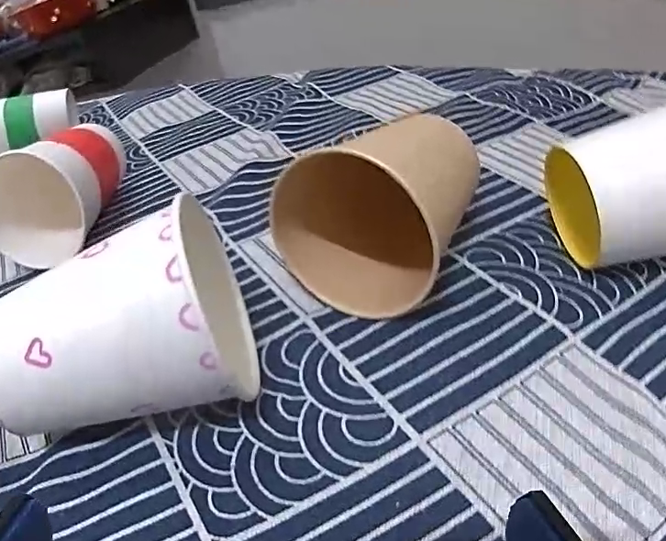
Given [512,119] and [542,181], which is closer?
[542,181]

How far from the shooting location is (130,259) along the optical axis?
15.8 centimetres

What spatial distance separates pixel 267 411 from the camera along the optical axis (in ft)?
0.620

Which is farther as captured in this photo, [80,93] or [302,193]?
[80,93]

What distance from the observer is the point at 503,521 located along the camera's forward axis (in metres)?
0.143

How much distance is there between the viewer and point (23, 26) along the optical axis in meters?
0.836

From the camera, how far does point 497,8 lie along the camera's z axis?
2.922ft

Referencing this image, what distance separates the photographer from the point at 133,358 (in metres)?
0.155

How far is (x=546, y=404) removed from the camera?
0.175 metres

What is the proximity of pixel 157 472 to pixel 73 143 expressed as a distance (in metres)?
0.214

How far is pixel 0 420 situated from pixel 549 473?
18.1cm

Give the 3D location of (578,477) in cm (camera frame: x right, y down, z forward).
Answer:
(7.6, 5.9, 15.1)

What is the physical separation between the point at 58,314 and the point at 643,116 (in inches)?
9.40

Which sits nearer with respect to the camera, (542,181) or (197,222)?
(197,222)

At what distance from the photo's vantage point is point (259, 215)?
301 millimetres

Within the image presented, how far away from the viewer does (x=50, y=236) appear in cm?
30.6

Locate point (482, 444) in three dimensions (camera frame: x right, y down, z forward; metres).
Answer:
(0.048, 0.053, 0.166)

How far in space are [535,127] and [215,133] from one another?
0.758 ft

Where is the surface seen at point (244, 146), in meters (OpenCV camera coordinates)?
(-0.059, -0.087, 0.382)

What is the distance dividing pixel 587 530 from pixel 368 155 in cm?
13.5

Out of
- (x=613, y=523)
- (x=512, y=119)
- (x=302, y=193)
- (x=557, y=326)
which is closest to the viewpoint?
(x=613, y=523)

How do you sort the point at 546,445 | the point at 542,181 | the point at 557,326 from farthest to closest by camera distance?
the point at 542,181, the point at 557,326, the point at 546,445

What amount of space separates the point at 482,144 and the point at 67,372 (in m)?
0.270
